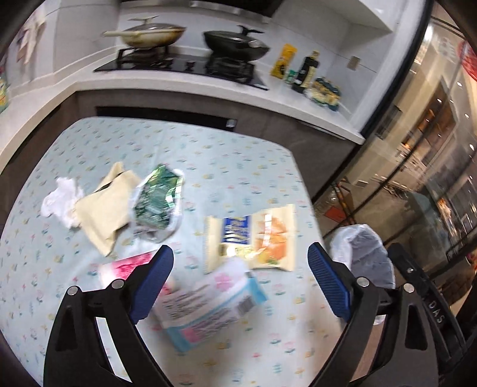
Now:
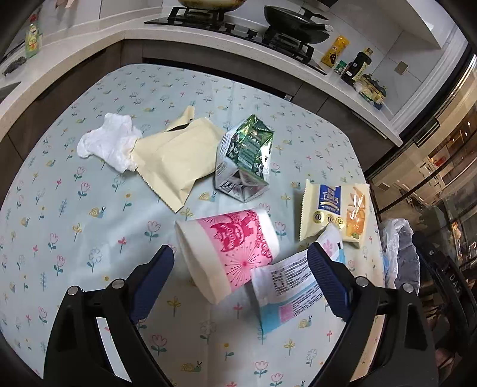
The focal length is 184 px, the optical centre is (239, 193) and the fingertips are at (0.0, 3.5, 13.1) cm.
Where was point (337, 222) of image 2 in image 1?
[244, 252]
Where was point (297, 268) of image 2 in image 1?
[187, 299]
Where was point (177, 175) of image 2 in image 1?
[103, 227]
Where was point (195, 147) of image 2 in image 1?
[114, 202]
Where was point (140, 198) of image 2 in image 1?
[84, 247]
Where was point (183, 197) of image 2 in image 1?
[110, 244]
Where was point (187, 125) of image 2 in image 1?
[110, 183]
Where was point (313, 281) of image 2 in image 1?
[211, 309]
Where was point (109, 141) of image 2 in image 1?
[61, 202]
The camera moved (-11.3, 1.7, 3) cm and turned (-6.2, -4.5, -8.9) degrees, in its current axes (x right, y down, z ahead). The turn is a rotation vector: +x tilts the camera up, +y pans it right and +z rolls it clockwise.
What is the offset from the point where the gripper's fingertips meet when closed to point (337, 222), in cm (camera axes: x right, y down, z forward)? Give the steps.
Same point in image 1: (244, 252)
Lens distortion: too large to triangulate
Depth by eye: about 21.6 cm
Right of the camera: about 12.9 cm
Down from the camera: about 3.9 cm
From the fingertips = (right, down, depth) - fingertips = (12.9, 3.9, 21.6) - (0.0, 3.5, 13.1) = (12.9, 0.4, 8.5) cm
Between the fingers? no
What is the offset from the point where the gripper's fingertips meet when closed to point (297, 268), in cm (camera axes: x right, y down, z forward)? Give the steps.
Same point in image 1: (187, 299)
Lens distortion: too large to triangulate
Depth by eye: about 15.5 cm
Right of the camera: about 5.5 cm
Down from the camera: about 7.0 cm
From the fingertips = (right, down, depth) - fingertips = (5.5, 7.0, 15.5) - (0.0, 3.5, 13.1) = (5.5, 3.5, 2.4) cm
Between the fingers? no
